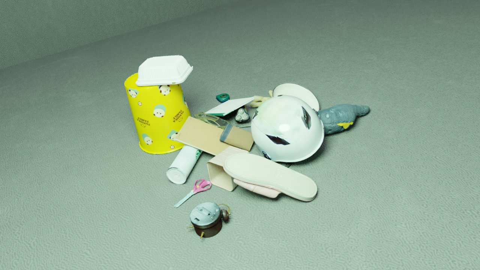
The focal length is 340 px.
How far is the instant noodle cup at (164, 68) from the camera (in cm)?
116.1
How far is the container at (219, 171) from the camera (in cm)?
106.0
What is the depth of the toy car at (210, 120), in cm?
131.4
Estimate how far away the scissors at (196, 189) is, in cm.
104.0
